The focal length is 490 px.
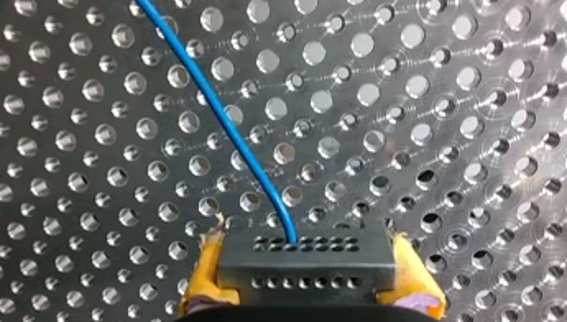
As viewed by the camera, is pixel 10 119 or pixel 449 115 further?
pixel 10 119

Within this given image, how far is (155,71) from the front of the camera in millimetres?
220

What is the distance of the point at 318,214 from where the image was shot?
0.741 feet

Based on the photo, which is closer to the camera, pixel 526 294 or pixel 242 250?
pixel 242 250

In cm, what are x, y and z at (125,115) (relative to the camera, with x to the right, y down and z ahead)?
(-7.1, -2.0, 22.7)

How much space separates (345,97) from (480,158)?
2.47 inches

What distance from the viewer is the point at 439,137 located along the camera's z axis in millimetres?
209

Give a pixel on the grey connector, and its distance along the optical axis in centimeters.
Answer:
(309, 260), 11.5 centimeters

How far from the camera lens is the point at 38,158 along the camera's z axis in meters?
0.238

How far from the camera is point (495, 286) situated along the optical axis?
0.726 ft

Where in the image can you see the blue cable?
[219, 112]

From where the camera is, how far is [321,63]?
0.685 feet

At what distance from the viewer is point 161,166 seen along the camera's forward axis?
23.3 cm

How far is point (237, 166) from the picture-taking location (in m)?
0.226

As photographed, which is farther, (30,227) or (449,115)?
(30,227)

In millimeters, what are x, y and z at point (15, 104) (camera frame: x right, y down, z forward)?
(-123, -26, 235)

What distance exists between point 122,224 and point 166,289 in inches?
1.55

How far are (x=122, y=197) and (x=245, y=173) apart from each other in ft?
0.202

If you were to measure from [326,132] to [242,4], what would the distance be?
0.207 ft
